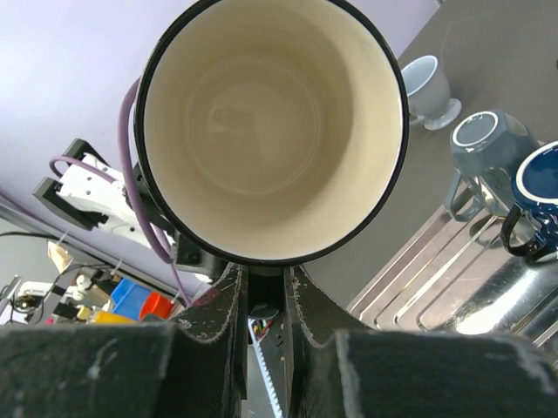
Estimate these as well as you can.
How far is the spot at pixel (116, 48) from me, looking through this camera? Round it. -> around 0.68 m
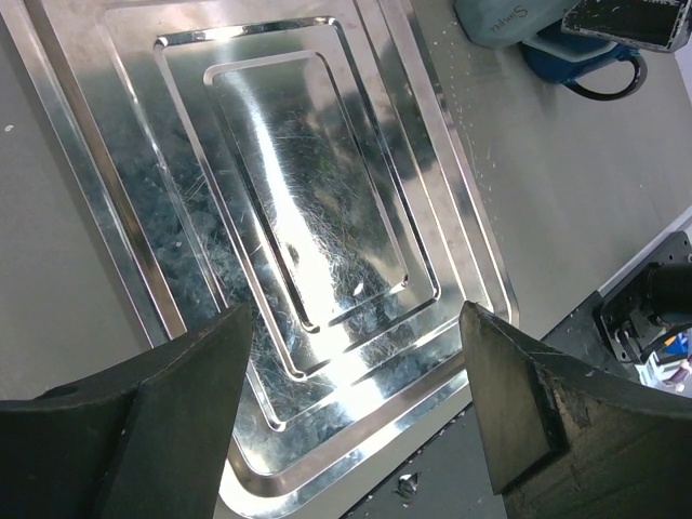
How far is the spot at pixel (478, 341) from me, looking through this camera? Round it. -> around 0.13 m
